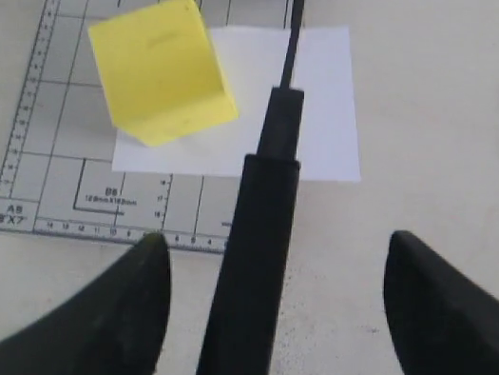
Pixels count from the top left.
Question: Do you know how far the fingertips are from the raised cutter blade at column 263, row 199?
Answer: 2.5 centimeters

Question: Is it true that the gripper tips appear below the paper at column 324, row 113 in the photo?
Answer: yes

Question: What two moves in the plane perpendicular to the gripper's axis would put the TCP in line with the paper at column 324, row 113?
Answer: right: 3.5 centimeters, down: 2.8 centimeters

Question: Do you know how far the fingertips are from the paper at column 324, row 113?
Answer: 22.5 centimeters

